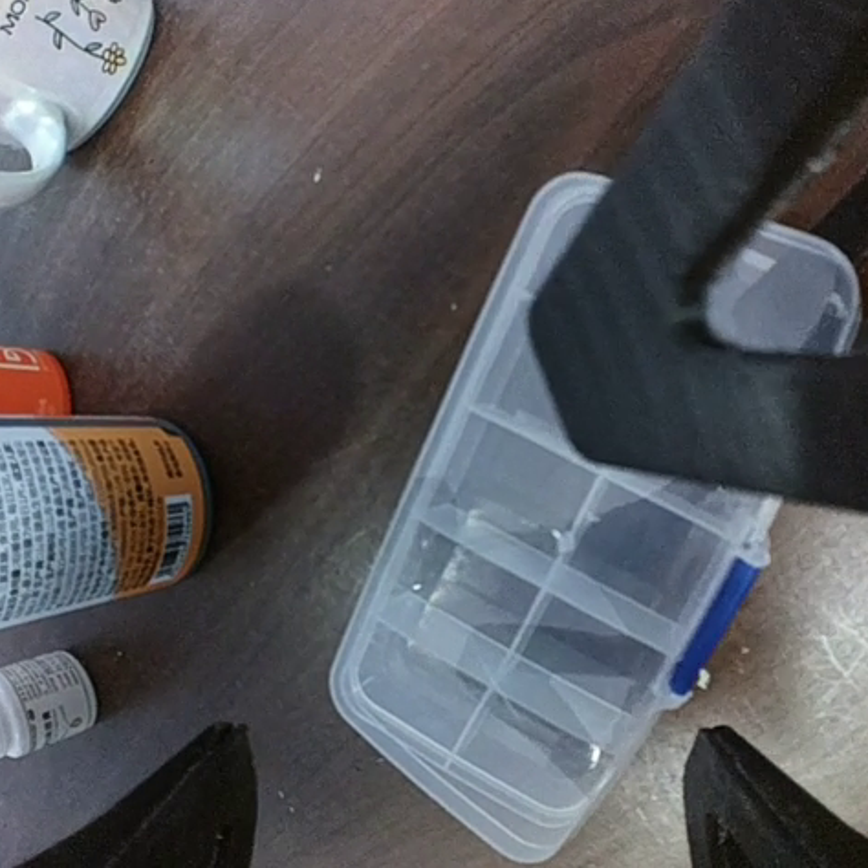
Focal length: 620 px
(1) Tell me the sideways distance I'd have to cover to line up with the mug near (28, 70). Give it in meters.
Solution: 0.150 m to the left
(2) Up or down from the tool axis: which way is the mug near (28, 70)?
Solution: up
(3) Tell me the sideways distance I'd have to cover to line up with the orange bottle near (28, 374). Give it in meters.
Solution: 0.156 m to the left
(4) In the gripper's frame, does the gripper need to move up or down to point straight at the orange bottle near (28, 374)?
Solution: up
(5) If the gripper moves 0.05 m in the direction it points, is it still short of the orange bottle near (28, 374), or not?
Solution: yes
